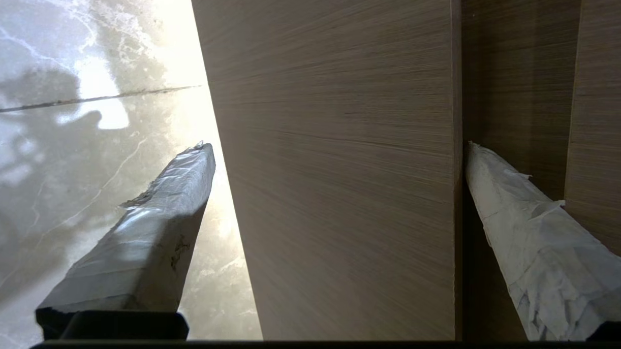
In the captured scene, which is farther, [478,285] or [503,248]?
[478,285]

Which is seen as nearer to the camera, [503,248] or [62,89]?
[503,248]

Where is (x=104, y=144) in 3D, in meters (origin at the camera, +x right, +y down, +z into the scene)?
(-0.292, -0.043, 0.467)

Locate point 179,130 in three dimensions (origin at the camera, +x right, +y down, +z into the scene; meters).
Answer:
(-0.207, -0.070, 0.521)

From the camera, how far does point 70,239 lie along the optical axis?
1.511 ft

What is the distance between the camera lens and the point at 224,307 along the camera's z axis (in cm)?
61.4

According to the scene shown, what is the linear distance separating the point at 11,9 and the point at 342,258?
0.49 meters

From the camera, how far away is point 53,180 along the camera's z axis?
440 mm

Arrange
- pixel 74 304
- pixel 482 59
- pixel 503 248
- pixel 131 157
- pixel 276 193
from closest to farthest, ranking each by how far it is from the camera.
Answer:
1. pixel 74 304
2. pixel 503 248
3. pixel 482 59
4. pixel 276 193
5. pixel 131 157

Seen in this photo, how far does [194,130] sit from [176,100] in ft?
0.17

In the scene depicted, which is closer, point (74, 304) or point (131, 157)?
point (74, 304)

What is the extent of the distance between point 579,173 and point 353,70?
93 millimetres

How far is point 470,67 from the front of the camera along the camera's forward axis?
0.403 feet

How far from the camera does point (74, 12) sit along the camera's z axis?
1.397 feet

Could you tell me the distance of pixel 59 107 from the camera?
431mm

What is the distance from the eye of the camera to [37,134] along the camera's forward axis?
1.390 feet

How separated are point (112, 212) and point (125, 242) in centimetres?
48.1

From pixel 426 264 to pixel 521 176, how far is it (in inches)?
2.35

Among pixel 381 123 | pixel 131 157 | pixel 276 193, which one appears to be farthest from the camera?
pixel 131 157

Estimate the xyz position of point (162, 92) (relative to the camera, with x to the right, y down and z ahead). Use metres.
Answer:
(-0.225, -0.124, 0.499)

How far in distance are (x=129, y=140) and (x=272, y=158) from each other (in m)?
0.34

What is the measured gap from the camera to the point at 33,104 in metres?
0.42

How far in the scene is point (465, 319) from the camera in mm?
146
